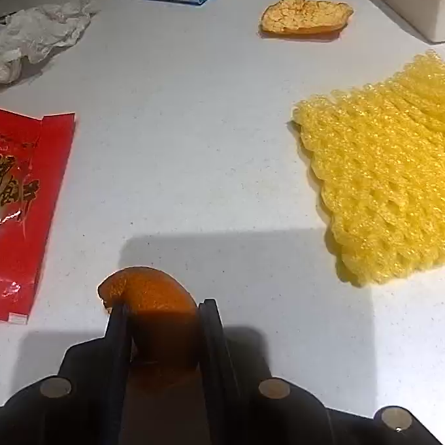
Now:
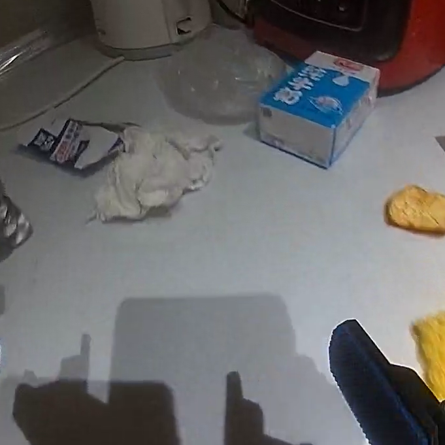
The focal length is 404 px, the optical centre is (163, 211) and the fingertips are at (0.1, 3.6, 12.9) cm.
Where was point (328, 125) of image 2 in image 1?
out of view
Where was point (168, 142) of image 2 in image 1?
[38, 11]
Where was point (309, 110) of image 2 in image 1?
out of view
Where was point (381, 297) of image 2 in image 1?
[251, 99]
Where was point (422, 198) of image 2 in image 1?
[302, 8]
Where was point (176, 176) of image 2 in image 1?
[34, 31]
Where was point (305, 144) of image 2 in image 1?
out of view
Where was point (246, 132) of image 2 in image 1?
out of view
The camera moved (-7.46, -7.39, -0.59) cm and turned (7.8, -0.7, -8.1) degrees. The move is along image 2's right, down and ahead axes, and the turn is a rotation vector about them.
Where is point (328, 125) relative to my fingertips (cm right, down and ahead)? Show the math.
In image 1: out of view, so can't triangulate
Estimated depth ~ 25.6 cm
Right of the camera ~ 11.3 cm
Down from the camera ~ -5.9 cm
From the fingertips = (right, down, depth) - fingertips = (11.3, -5.9, 25.6) - (0.1, 3.6, 12.9) = (11.2, -9.5, 12.7) cm
Would the fingertips close on that exact spot? no
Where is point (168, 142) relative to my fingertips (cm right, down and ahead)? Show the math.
In image 1: (38, 11)
Lens distortion: too large to triangulate
Estimated depth ~ 30.1 cm
Right of the camera = (x - centre x) * depth / focal length = (168 - 163) * 30.1 / 404 = 0.4 cm
Down from the camera = (y - centre y) * depth / focal length = (142 - 211) * 30.1 / 404 = -5.1 cm
From the fingertips = (right, down, depth) - fingertips = (0.4, -5.1, 30.1) - (0.1, 3.6, 12.9) = (0.3, -8.7, 17.2) cm
Would the fingertips close on that exact spot? no
